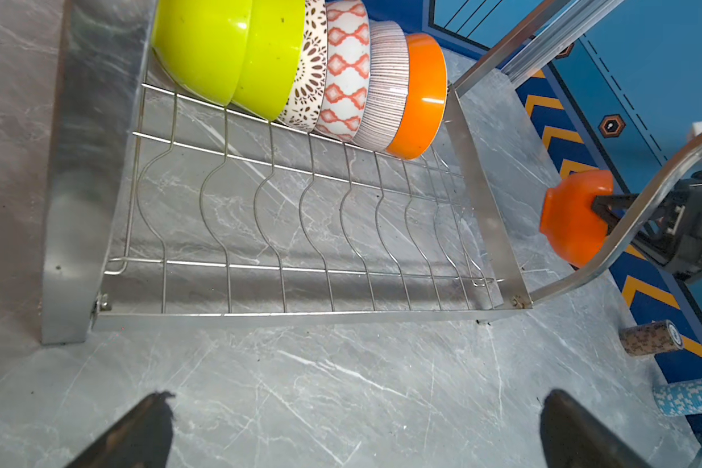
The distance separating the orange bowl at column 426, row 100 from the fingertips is 11in.
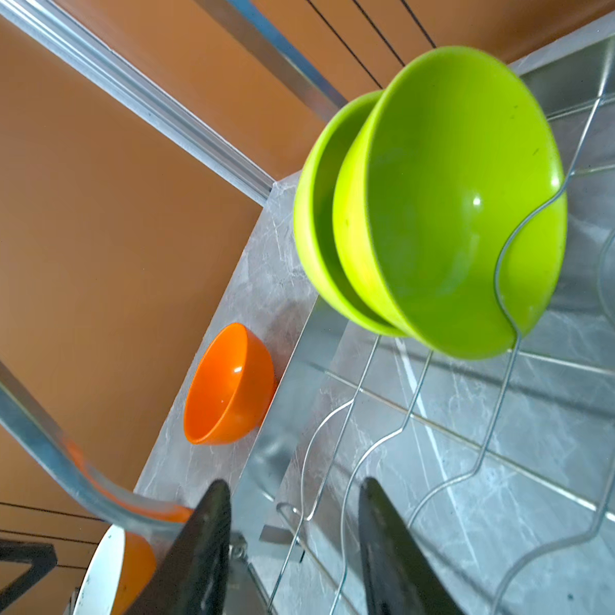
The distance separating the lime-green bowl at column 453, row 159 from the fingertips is 6in.
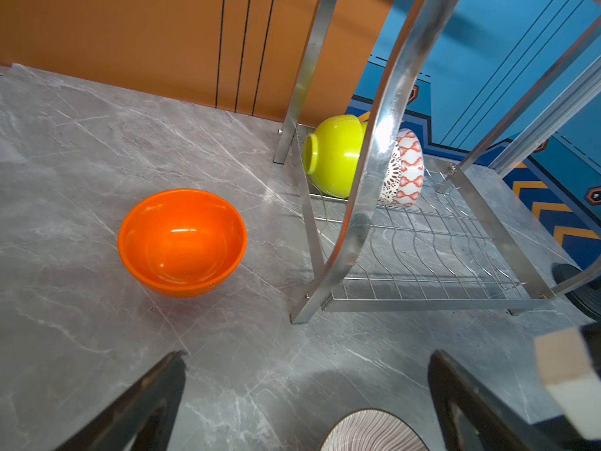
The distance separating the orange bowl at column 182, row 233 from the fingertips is 9in.
